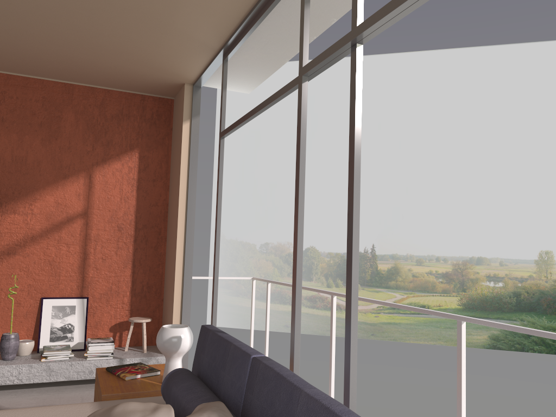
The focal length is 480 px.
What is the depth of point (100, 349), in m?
4.869
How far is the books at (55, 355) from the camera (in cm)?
475.5
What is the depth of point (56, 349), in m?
4.741
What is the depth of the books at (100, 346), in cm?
488.5
